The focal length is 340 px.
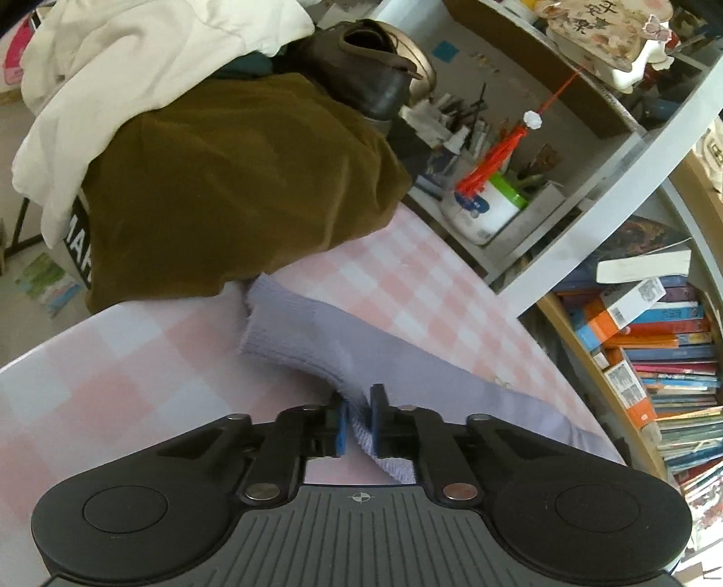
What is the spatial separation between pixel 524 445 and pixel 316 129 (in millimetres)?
201

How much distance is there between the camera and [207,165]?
0.142 m

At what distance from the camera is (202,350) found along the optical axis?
0.136m

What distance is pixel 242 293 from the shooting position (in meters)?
0.168

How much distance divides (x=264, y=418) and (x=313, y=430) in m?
0.052

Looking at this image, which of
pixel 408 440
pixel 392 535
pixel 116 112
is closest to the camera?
pixel 392 535

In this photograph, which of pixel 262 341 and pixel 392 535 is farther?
pixel 262 341

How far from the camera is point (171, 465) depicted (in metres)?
0.061

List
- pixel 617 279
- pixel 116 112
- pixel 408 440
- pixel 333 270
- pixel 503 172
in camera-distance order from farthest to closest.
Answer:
pixel 503 172 → pixel 617 279 → pixel 333 270 → pixel 116 112 → pixel 408 440

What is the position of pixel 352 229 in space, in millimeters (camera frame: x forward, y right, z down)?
(230, -8, -57)

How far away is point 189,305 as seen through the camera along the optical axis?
0.145 m

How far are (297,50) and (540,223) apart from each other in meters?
0.366

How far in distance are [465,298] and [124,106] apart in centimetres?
32.8

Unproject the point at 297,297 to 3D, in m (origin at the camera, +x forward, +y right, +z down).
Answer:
(0.182, -0.036, -0.007)

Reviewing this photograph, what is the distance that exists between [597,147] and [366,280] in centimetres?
53.0

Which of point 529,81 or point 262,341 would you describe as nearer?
point 262,341

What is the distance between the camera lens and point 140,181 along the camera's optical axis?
13.2 centimetres

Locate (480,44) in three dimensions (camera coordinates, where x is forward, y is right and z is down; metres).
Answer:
(0.490, 0.236, -0.535)

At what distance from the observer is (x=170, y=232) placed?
138 mm

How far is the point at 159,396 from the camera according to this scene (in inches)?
4.41

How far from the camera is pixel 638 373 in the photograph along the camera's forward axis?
408mm

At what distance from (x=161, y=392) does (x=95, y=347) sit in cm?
3.4

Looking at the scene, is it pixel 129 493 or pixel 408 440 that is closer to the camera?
pixel 129 493
